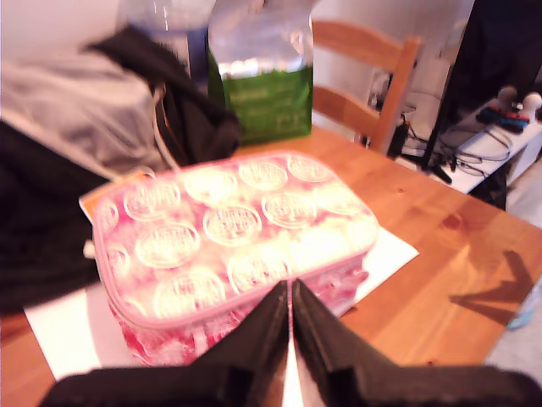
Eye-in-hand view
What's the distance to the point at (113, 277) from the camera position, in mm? Its depth is about 272 mm.
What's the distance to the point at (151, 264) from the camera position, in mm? Its depth is about 284 mm.
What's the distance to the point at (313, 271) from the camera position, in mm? Its depth is about 300 mm.
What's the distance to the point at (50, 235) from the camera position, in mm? Its depth is about 413 mm.
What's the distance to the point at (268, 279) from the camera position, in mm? Its depth is about 289 mm.
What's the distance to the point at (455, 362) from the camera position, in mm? Its depth is about 342 mm.
